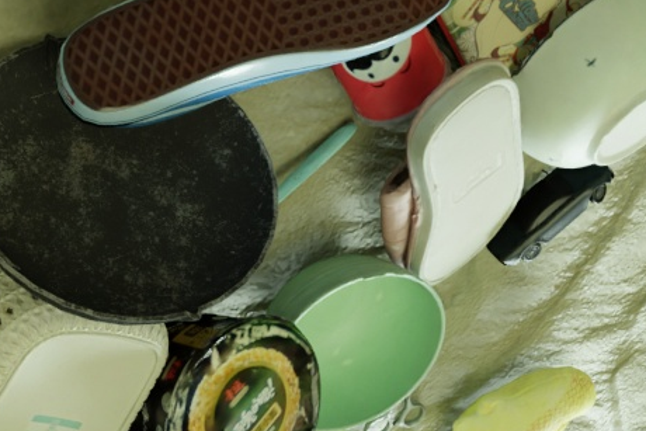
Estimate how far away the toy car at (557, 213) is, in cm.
103.3
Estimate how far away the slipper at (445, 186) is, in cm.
93.2
